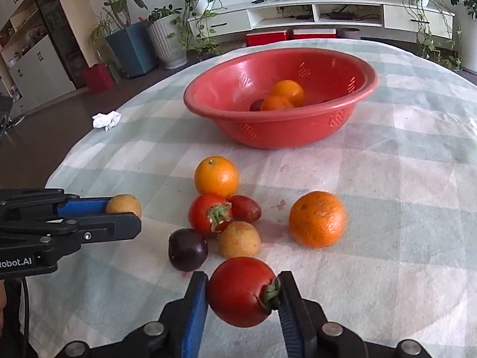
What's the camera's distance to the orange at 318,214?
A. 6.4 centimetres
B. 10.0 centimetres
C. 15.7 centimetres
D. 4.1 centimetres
C
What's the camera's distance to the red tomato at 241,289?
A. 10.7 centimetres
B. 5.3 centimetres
A
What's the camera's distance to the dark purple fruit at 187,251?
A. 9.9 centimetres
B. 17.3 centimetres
B
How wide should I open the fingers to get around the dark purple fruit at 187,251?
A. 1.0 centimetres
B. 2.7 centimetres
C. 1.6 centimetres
B
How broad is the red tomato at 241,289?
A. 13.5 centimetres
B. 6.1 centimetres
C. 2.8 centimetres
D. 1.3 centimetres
C
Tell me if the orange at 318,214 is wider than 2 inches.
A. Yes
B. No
B
